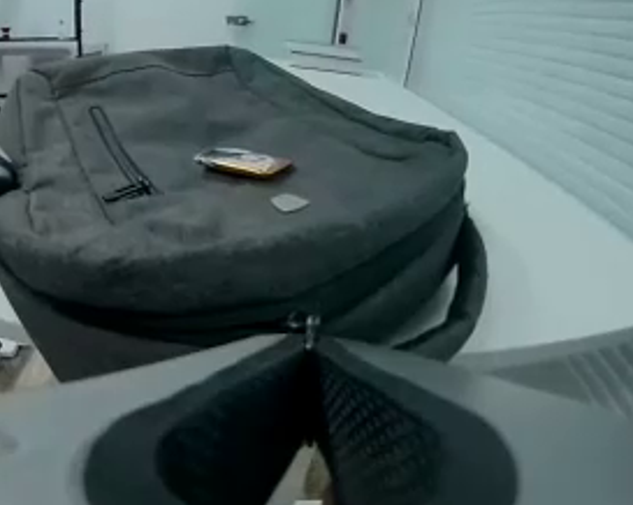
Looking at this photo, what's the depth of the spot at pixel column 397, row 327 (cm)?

Approx. 17.3 cm.

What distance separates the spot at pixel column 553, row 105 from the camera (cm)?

Approx. 41.9 cm.

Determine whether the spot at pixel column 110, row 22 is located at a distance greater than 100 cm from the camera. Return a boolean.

True

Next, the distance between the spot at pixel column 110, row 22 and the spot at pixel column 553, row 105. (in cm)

Approx. 345.2 cm.

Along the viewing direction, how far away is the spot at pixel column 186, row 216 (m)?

Approx. 0.198 m.

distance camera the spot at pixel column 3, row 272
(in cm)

Approx. 13.2 cm.

